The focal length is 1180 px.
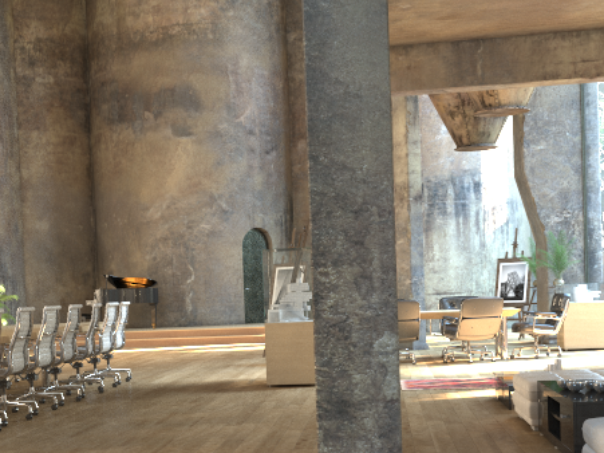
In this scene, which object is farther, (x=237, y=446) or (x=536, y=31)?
(x=536, y=31)

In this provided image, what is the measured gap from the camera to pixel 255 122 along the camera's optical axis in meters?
28.5

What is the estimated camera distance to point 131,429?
9.34m

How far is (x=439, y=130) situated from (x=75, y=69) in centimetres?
913

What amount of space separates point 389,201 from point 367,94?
575 millimetres

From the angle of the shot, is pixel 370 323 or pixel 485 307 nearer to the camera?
pixel 370 323

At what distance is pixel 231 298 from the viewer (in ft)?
91.3

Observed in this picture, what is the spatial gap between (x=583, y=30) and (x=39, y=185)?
685 inches

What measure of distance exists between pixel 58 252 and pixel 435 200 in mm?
9137

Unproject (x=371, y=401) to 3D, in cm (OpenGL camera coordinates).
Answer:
(37, -93, -631)

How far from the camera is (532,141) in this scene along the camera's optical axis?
2041 centimetres

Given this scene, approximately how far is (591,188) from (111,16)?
11774mm

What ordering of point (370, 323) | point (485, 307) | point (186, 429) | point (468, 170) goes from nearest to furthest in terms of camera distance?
point (370, 323), point (186, 429), point (485, 307), point (468, 170)

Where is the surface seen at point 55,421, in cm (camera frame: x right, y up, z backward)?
(-217, -171, -1013)

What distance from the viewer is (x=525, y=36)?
553 inches

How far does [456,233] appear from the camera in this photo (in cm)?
2743

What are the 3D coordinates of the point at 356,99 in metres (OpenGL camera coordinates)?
(0.28, 0.66, -6.40)

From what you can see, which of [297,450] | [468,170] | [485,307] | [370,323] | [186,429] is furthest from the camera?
[468,170]

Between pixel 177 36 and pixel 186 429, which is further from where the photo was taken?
pixel 177 36

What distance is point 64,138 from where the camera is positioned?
95.3 ft

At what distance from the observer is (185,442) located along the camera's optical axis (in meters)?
8.39

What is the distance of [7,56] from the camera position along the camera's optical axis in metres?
27.8

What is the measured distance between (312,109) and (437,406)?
476 cm
